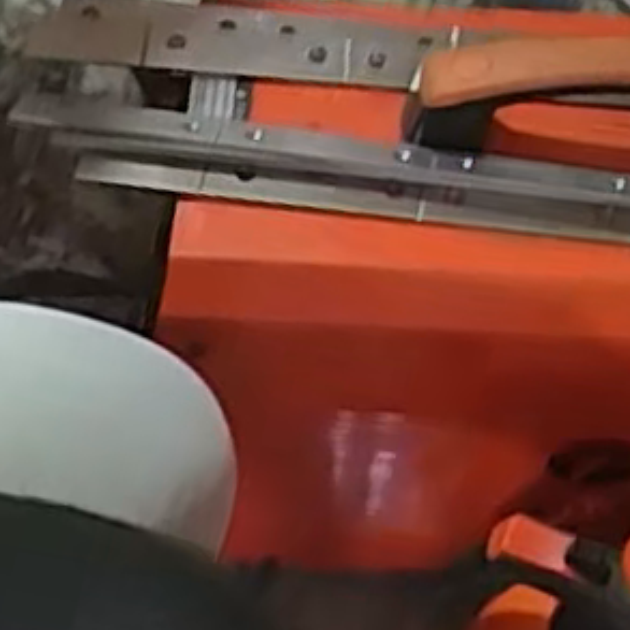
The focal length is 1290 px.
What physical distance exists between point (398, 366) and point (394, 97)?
132 millimetres

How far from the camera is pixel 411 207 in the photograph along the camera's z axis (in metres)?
0.59

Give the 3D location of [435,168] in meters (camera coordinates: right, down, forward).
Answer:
(0.056, -0.067, 0.593)

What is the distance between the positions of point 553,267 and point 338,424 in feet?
0.50

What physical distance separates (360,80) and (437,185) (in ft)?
0.26

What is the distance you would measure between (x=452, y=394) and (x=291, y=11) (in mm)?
209

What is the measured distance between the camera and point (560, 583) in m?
0.56

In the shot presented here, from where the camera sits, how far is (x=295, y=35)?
642mm

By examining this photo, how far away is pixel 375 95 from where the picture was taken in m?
0.63

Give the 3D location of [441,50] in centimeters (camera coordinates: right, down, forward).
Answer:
(6.2, -12.9, 62.5)

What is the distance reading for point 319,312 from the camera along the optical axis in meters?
0.59

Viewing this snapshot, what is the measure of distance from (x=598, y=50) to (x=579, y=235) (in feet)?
0.27

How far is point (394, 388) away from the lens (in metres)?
0.64

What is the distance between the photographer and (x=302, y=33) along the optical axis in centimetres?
64.2

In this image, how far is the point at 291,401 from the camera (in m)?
0.66

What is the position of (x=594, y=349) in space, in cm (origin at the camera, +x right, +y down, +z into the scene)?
(12.8, 1.6, 59.4)

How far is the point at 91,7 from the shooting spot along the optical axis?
25.29 inches

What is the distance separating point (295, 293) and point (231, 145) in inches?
3.02
